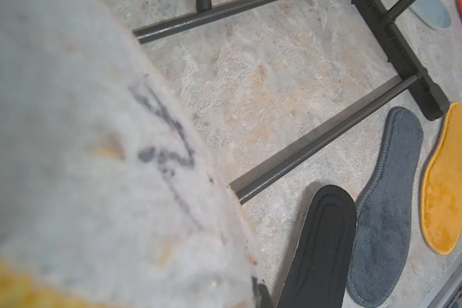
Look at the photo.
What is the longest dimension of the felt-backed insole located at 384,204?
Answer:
9.9 in
